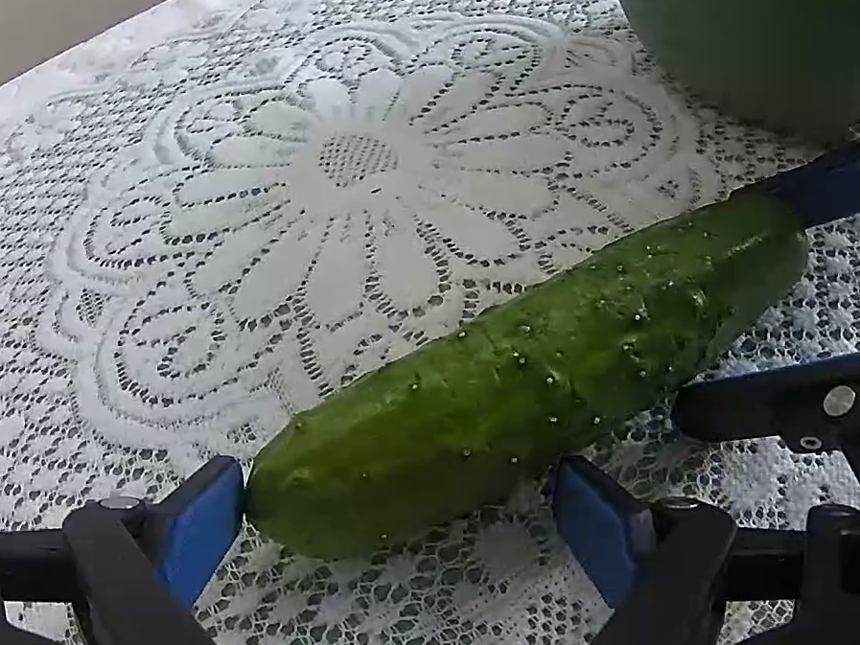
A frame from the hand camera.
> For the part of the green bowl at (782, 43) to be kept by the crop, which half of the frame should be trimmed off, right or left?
Left
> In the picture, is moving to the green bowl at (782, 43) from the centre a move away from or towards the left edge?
Away from
